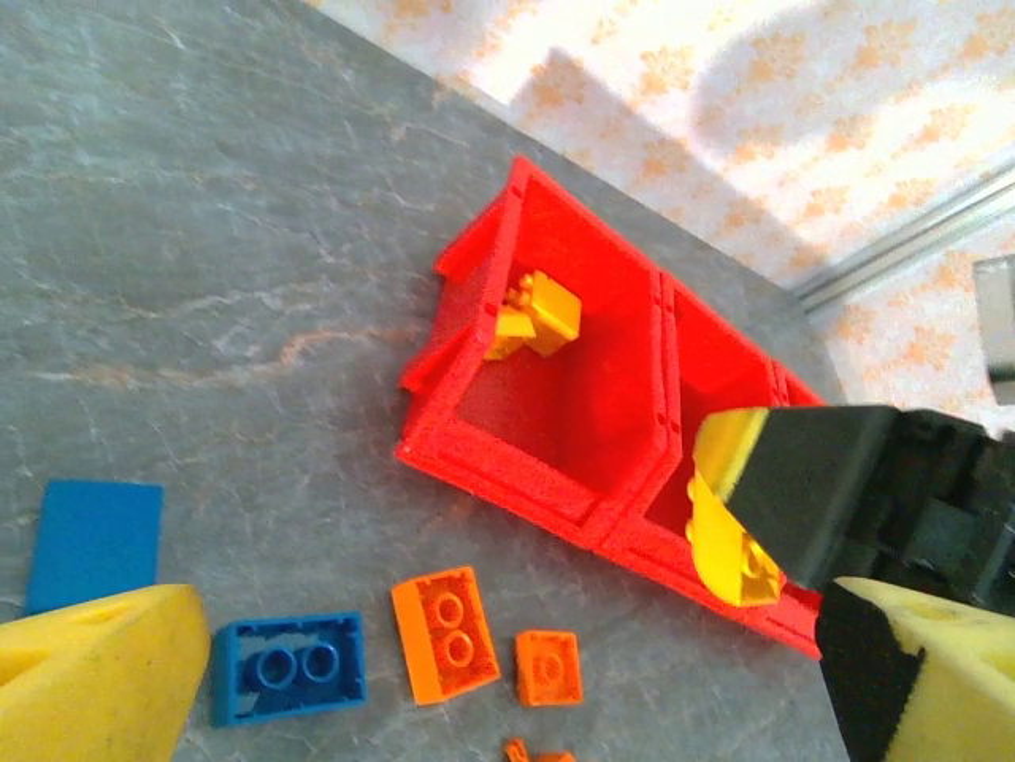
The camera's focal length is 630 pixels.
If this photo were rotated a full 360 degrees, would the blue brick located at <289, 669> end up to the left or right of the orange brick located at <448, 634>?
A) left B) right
A
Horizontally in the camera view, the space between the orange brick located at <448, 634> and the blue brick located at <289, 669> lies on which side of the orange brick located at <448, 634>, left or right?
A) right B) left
B
